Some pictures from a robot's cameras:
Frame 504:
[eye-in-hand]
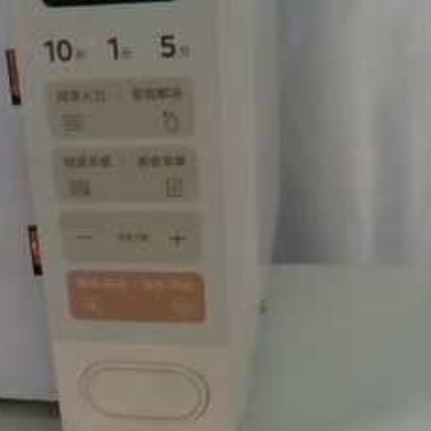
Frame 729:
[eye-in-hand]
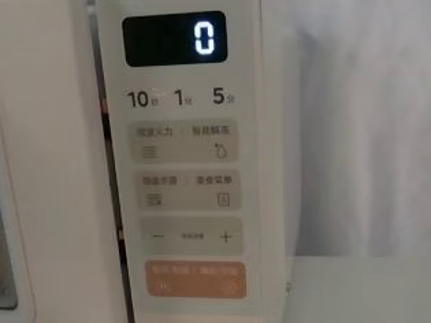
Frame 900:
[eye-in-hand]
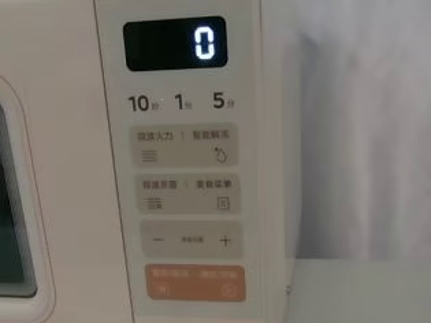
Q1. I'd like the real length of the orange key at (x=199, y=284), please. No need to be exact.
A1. 2 in.

